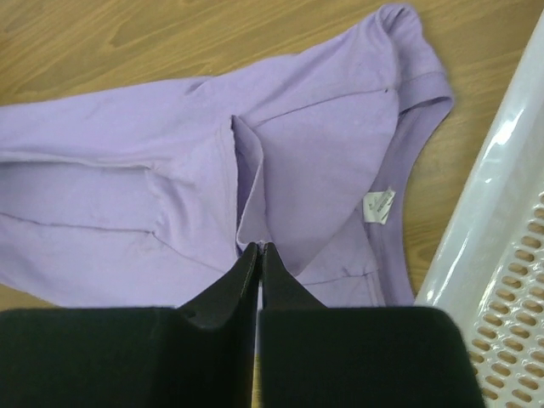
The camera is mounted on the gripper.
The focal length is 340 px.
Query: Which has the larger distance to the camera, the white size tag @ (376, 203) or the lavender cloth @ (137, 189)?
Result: the lavender cloth
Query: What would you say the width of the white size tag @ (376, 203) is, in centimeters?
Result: 2.0 centimetres
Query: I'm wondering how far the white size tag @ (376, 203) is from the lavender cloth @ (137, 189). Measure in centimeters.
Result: 24.8 centimetres
